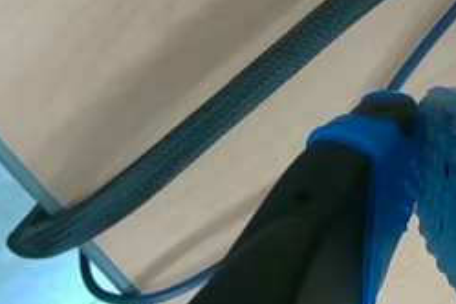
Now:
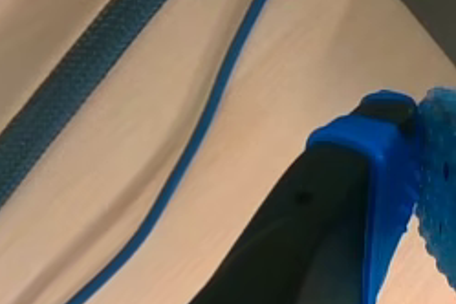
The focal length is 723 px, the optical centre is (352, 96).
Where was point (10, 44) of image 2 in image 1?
[210, 29]
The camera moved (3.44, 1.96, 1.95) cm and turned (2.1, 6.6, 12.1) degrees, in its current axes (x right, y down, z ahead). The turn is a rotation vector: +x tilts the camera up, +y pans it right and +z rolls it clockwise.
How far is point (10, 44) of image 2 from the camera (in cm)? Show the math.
Same point in image 1: (210, 29)
Lens distortion: small
With the camera's turn undone = (210, 29) rotated by (-2.1, -6.6, -12.1) degrees = (114, 95)
Shift in x = 114 - 10 = 104 px
Pixels from centre = 114 - 352 = -238 px
Depth = (focal length × move right - pixels from centre × move ahead) / shift = (723 × 3.44 - (-238) × 1.95) / 104 = (2487.12 - (-464.1)) / 104 = 2951.22 / 104 = 28.4 cm
